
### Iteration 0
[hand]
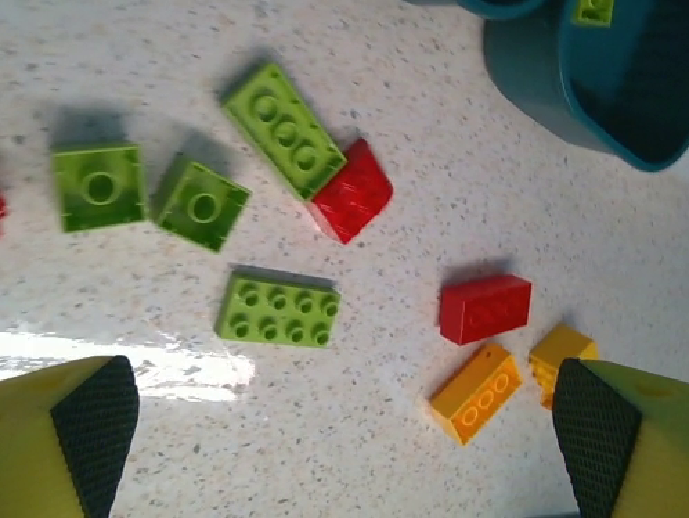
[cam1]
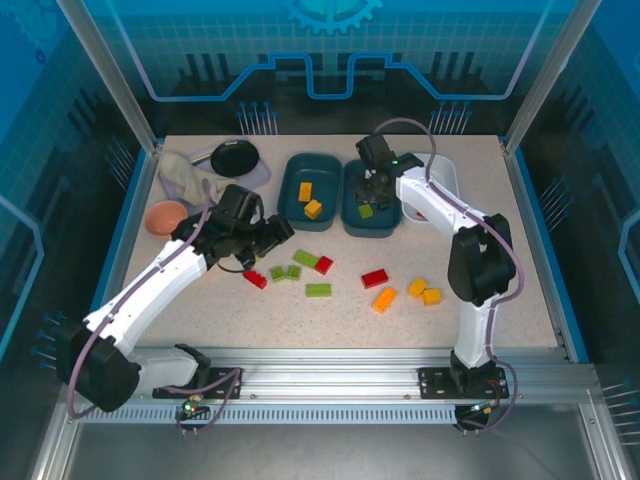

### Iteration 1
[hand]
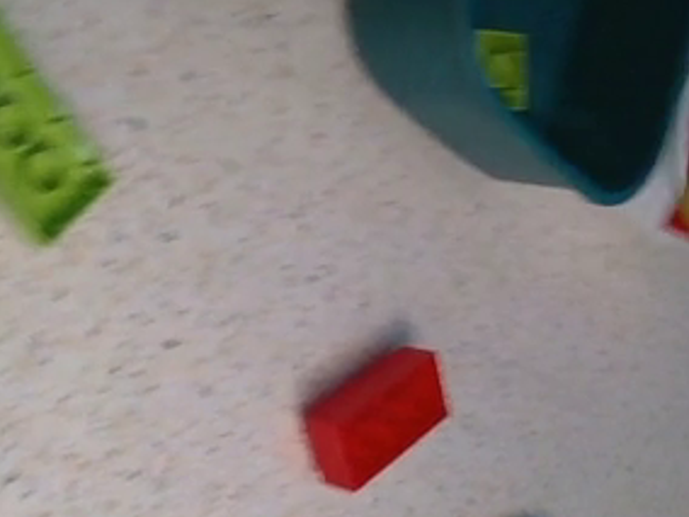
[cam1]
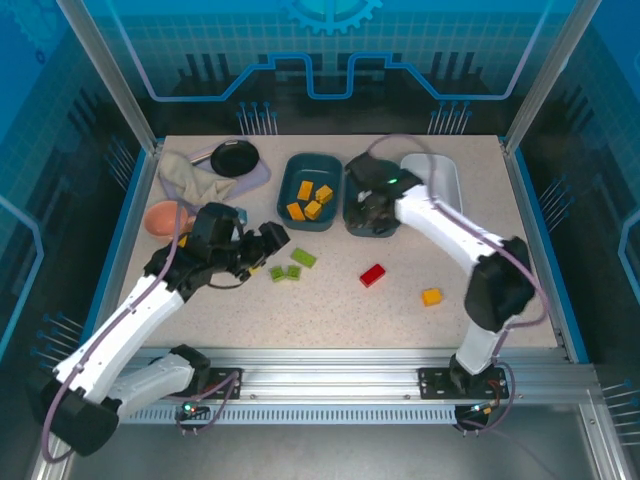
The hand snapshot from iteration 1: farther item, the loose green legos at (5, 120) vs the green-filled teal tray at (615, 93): The green-filled teal tray
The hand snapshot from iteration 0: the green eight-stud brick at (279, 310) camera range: 27.4 cm
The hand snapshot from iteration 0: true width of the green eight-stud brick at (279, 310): 3.0 cm
